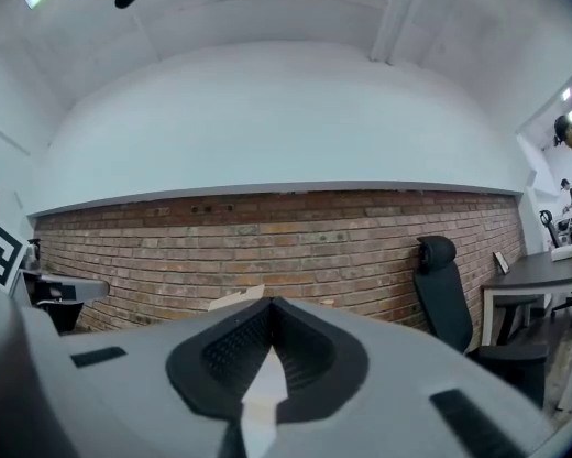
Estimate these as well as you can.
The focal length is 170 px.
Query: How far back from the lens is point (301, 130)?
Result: Somewhere near 759 millimetres.
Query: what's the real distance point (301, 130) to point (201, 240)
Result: It comes to 745 millimetres.
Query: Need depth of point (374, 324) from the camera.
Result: About 73 millimetres.
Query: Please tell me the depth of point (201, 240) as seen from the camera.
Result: Somewhere near 744 millimetres.
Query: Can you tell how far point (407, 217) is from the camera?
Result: Approximately 824 millimetres.
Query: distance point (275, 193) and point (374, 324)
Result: I'd say 786 millimetres.
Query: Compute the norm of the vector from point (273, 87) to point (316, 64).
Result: Straight line: 508 millimetres.
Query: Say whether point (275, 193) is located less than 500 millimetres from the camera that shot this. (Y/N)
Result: N.
